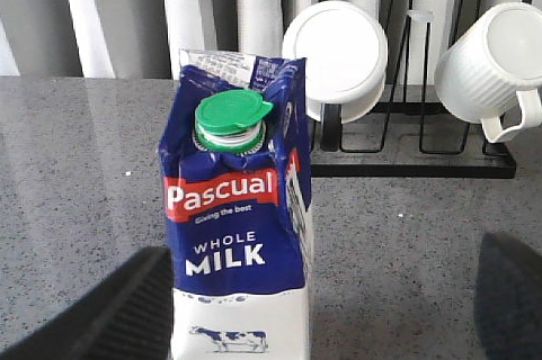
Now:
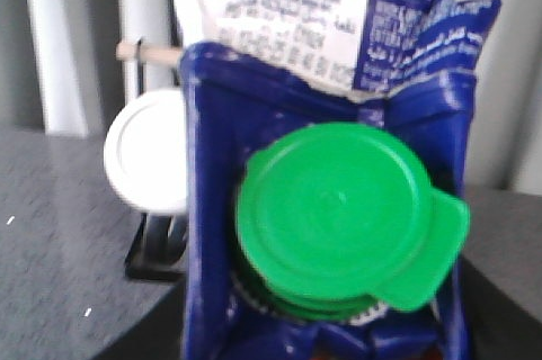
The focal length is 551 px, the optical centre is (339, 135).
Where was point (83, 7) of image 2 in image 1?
out of view
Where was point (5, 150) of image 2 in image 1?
[145, 92]
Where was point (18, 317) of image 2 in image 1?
hidden
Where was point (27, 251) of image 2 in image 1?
hidden
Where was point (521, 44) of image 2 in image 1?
out of view
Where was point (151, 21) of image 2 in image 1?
out of view
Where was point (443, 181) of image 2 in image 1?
on the gripper
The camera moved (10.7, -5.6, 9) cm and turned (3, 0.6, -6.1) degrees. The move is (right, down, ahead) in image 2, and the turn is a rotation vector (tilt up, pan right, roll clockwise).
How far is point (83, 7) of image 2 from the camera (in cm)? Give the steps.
In image 1: out of view, so can't triangulate
Estimated depth: about 53.2 cm
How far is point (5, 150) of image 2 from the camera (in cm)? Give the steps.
In image 1: (145, 92)
Lens distortion: small
Corrected for the turn = (145, 92) rotated by (-3, -0.6, 6.1) degrees = (143, 100)
Parallax in x = 143 - 5 = 138 px
Pixels from centre = 143 - 339 = -196 px
Depth = (focal length * move right - pixels from centre * move ahead) / parallax = (551 * 10.7 - (-196) * 9) / 138 = (5895.7 - (-1764)) / 138 = 7659.7 / 138 = 55.5 cm
